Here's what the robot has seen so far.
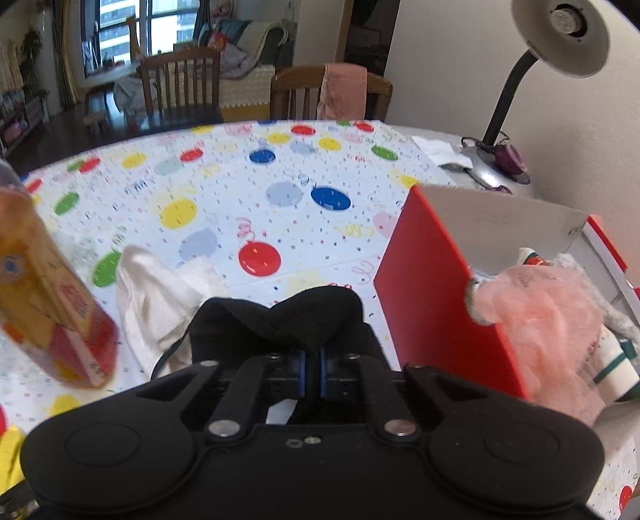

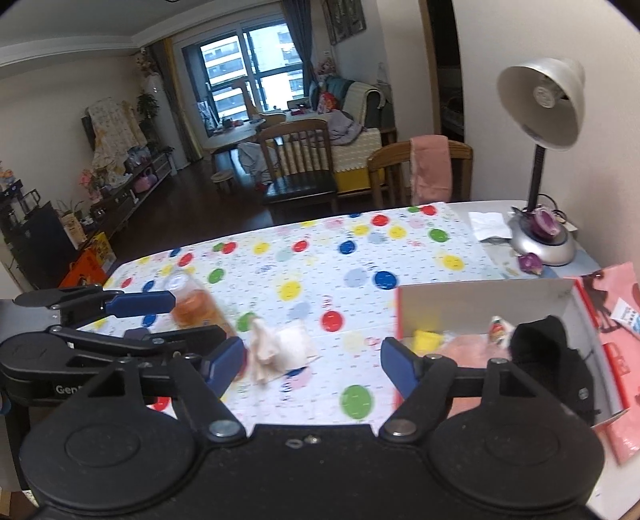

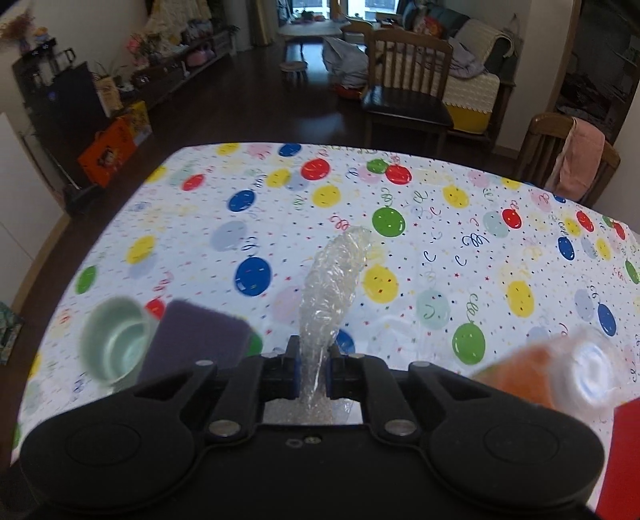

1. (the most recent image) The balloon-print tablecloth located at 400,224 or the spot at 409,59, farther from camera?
The spot at 409,59
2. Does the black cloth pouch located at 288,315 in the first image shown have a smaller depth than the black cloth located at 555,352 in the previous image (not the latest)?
Yes
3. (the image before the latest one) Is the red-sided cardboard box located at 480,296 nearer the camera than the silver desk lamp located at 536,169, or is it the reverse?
The red-sided cardboard box
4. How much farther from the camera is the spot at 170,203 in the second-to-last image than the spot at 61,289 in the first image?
3.110 metres
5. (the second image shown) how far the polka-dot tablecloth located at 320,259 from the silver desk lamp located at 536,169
0.505 metres
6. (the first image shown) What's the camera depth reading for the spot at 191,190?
0.331 metres
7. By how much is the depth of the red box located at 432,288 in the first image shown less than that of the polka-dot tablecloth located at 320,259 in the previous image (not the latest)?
0.438 metres
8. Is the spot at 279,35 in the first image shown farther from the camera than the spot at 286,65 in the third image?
No
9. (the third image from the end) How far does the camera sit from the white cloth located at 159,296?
0.166 metres
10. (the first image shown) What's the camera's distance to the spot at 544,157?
0.487 metres
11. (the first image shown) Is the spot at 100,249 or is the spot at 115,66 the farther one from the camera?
The spot at 115,66
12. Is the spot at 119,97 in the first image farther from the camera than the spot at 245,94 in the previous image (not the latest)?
No
